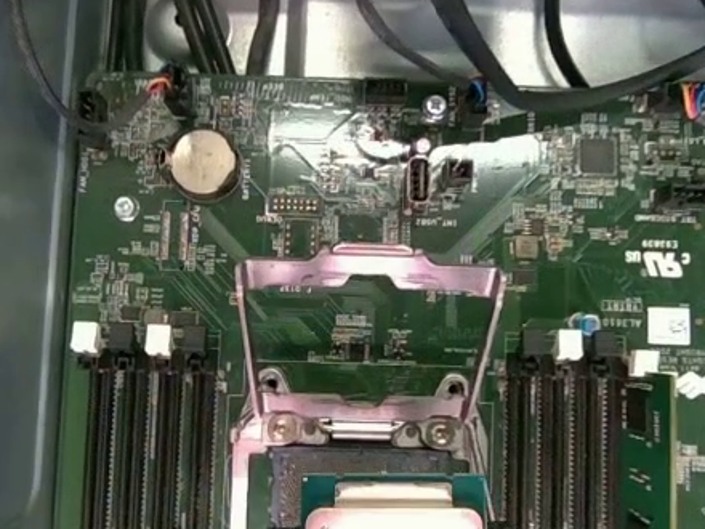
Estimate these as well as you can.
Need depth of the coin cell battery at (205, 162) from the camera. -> 0.193 meters
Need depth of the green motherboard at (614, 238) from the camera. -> 0.198 meters
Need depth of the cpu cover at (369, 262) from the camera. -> 0.139 meters
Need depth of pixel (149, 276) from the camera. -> 0.195 meters
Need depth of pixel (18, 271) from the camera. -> 0.170 meters
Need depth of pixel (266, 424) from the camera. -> 0.184 meters
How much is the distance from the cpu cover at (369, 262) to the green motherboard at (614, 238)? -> 0.098 meters
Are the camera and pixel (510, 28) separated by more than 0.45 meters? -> no
